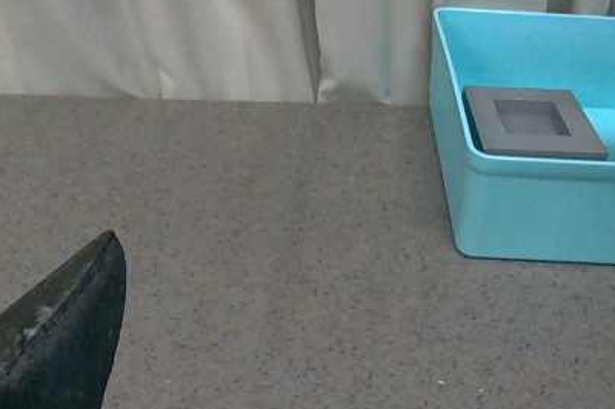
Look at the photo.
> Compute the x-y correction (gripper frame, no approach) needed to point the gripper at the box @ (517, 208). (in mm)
Right: 130 millimetres / down: 190 millimetres.
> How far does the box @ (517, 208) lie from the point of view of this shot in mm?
425 millimetres.
